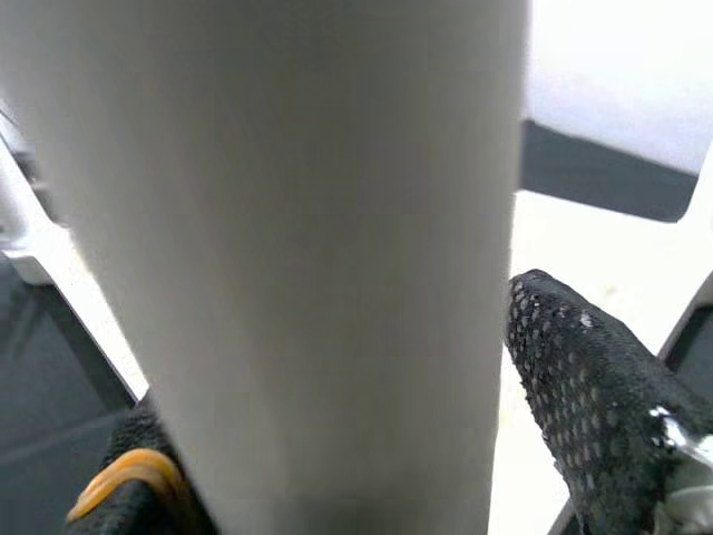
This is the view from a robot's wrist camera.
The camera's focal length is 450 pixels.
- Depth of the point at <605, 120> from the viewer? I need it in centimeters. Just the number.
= 56.3
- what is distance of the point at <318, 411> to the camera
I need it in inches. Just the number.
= 2.5
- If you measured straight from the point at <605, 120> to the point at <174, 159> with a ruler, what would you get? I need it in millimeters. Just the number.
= 634
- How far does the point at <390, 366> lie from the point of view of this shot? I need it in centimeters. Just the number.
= 6.0
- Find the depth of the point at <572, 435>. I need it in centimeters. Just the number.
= 7.0
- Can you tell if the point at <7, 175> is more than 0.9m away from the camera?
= No.
